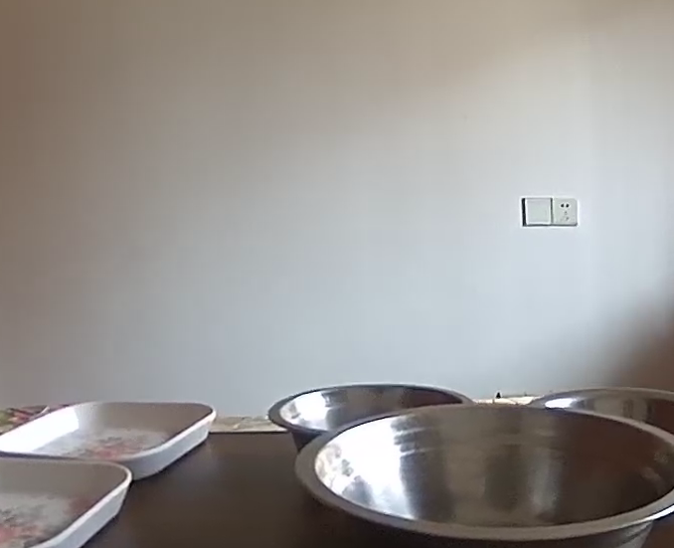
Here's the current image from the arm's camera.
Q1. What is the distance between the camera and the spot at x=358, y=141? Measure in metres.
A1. 2.25

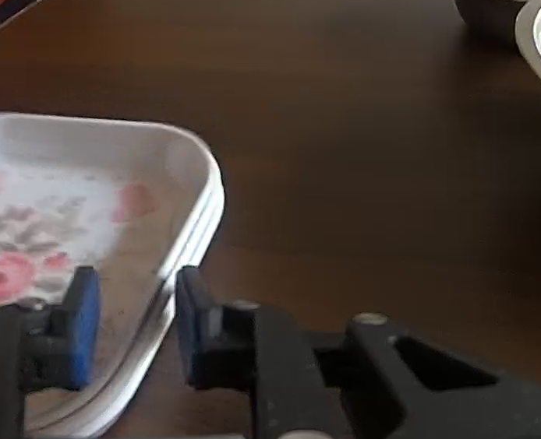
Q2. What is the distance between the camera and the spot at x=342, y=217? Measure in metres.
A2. 0.23

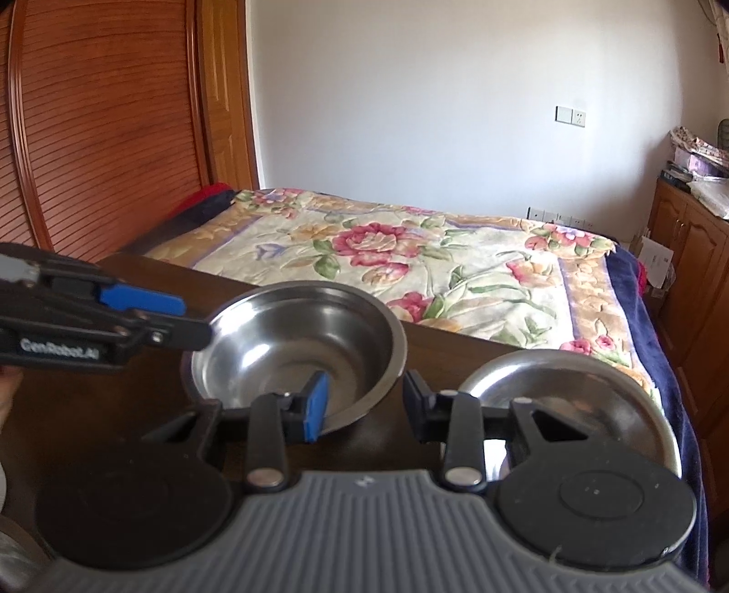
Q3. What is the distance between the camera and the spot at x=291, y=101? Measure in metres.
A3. 1.83

